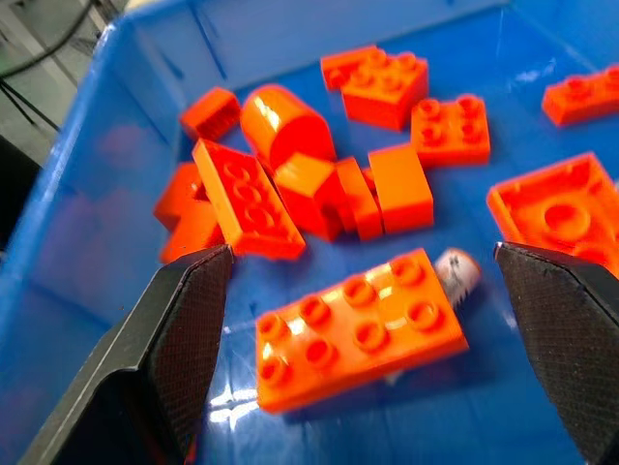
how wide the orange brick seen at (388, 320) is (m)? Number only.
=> 0.03
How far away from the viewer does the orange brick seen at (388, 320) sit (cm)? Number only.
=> 11
